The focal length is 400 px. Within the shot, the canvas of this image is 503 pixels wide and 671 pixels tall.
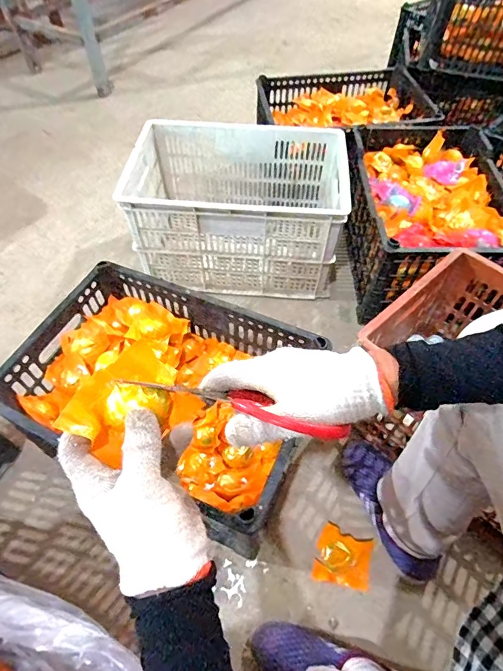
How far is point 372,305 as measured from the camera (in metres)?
0.895

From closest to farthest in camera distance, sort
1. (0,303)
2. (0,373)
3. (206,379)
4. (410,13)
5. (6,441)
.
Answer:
(206,379)
(0,373)
(6,441)
(0,303)
(410,13)

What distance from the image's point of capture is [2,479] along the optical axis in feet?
2.416

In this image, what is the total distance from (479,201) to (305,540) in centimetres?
77.8

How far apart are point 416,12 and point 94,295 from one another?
1605mm

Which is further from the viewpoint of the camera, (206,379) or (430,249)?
(430,249)

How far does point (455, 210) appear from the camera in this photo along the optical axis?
845 mm

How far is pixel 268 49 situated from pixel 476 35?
102.1 cm

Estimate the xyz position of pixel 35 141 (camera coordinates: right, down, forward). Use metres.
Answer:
(-0.733, -0.659, 1.370)

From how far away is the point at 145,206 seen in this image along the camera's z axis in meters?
0.797

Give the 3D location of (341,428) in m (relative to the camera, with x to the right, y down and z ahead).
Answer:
(0.069, 0.071, 0.310)

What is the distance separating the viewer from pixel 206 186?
1.088 meters

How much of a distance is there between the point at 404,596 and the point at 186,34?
2.134m

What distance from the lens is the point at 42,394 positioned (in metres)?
0.676

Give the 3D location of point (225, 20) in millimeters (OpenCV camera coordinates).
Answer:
(-121, -1453, 1860)

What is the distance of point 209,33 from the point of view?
1809mm

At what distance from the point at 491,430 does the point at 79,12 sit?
5.761 feet

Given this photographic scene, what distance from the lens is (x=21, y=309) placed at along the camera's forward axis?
979mm

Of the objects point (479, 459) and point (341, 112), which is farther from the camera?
point (341, 112)

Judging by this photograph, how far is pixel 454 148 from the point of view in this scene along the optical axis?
38.92 inches

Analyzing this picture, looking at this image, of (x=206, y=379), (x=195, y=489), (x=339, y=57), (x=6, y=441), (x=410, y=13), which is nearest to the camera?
(x=206, y=379)

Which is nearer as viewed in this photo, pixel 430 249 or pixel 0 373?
pixel 0 373

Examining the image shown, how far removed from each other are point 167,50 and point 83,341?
1.712 meters
